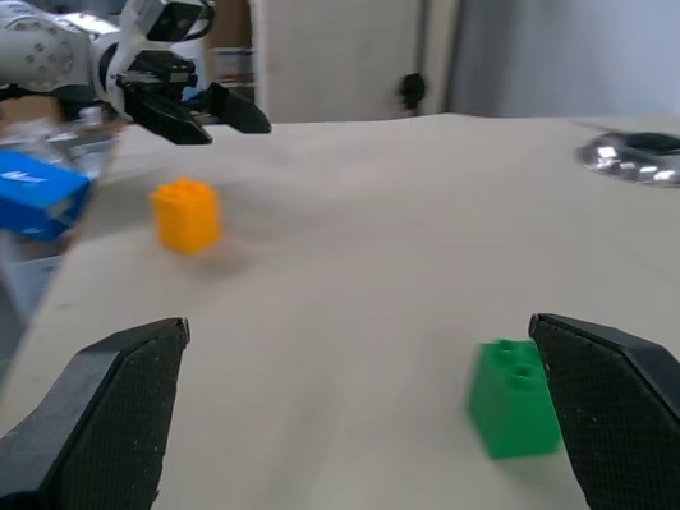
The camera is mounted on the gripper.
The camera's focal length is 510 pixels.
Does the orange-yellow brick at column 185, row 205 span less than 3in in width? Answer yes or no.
Yes

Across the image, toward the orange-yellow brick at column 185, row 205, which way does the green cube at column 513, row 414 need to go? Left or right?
left

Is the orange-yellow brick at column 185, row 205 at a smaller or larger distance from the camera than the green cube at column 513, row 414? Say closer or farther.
farther

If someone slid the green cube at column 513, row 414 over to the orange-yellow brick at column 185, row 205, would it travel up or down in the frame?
up

